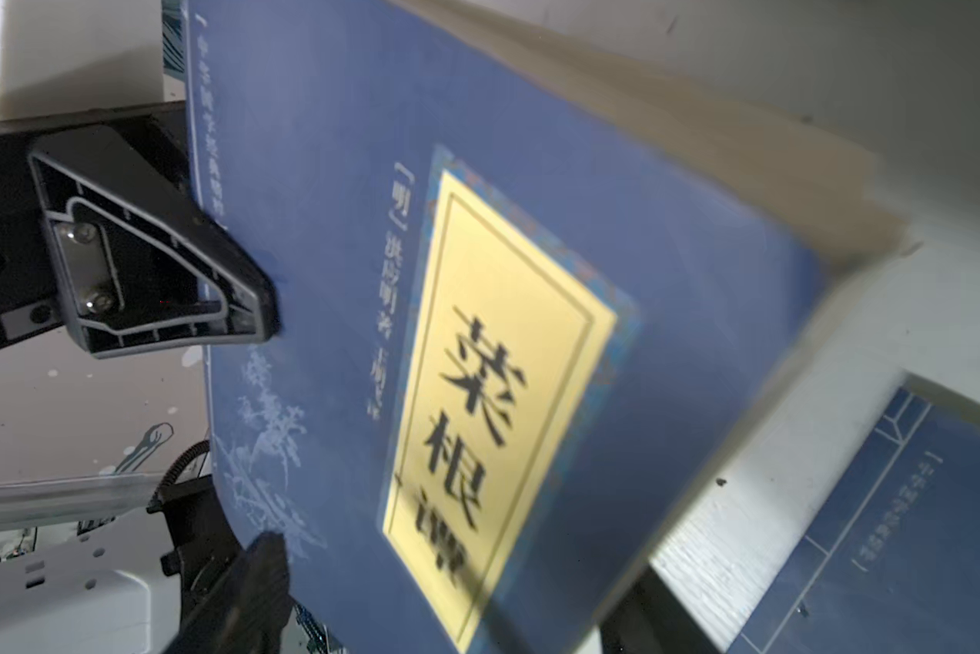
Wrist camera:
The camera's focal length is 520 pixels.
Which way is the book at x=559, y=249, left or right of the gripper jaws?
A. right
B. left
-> A
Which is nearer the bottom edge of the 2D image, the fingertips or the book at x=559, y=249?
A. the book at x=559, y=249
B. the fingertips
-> B
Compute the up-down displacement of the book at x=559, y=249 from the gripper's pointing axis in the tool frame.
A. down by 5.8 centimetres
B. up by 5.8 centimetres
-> B
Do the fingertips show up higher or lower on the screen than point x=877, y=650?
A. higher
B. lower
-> A
